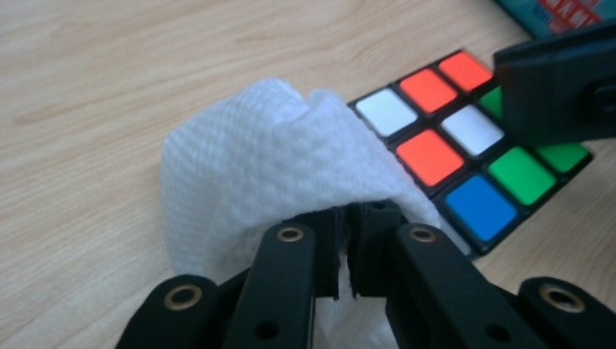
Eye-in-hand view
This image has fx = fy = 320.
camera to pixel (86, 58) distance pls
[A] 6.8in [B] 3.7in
[A]
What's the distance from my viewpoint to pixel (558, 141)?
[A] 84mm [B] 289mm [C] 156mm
[A]
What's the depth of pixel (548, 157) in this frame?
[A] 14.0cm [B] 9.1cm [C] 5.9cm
[B]
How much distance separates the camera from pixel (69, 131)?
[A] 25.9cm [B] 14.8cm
[B]
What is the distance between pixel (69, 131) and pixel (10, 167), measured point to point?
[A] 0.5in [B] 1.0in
[B]
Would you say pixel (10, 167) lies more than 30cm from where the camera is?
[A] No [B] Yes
[A]
